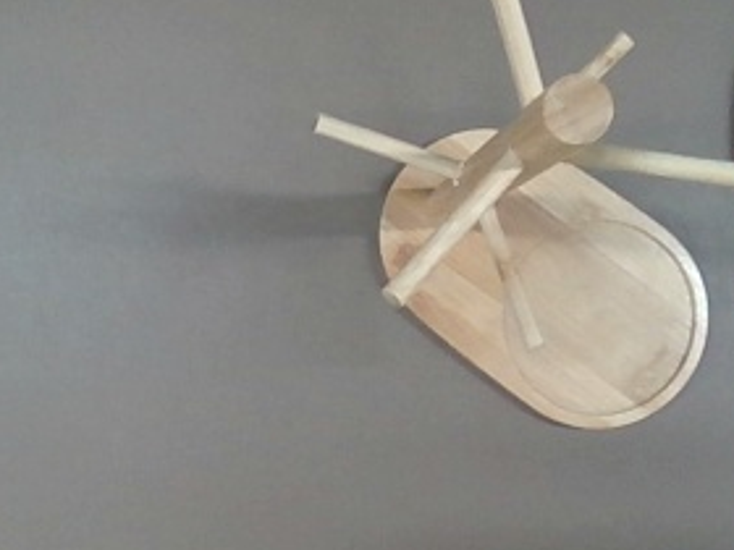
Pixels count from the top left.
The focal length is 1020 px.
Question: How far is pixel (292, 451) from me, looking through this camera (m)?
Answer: roughly 0.624 metres

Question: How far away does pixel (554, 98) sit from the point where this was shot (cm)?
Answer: roughly 35.0 centimetres

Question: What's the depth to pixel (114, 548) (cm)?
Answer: roughly 61.1 centimetres

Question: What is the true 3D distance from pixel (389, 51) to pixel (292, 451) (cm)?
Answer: roughly 25.5 centimetres

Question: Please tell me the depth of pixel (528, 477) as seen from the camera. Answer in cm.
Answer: roughly 63.5 centimetres

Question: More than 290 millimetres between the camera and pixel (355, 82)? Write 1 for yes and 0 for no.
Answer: 1

